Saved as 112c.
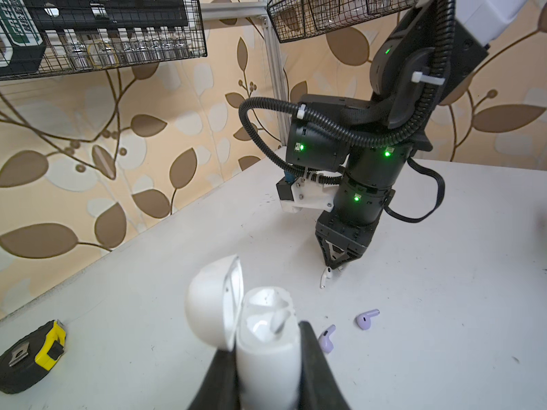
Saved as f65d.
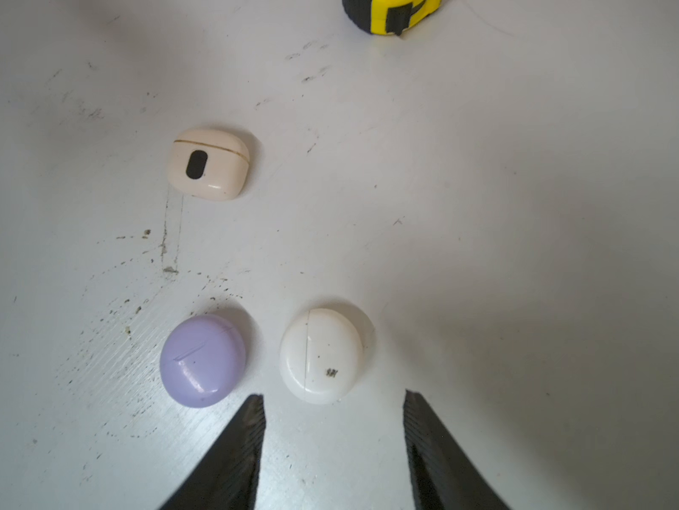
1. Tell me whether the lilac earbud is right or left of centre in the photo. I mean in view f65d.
left
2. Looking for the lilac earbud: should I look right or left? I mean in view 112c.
right
